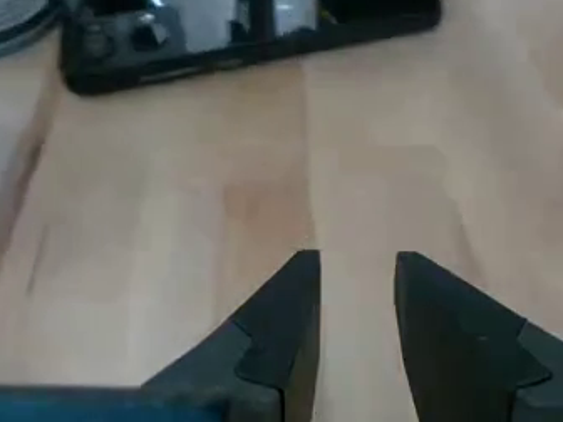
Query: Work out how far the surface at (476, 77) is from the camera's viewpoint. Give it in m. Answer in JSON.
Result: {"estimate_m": 0.205}
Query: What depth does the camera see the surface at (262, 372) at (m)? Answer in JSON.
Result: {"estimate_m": 0.061}
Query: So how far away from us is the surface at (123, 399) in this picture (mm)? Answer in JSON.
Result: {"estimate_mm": 36}
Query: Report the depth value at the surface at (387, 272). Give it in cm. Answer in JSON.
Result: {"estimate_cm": 15.5}
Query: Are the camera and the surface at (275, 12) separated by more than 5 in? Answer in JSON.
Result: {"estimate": true}
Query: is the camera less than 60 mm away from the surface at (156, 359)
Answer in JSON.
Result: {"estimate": false}
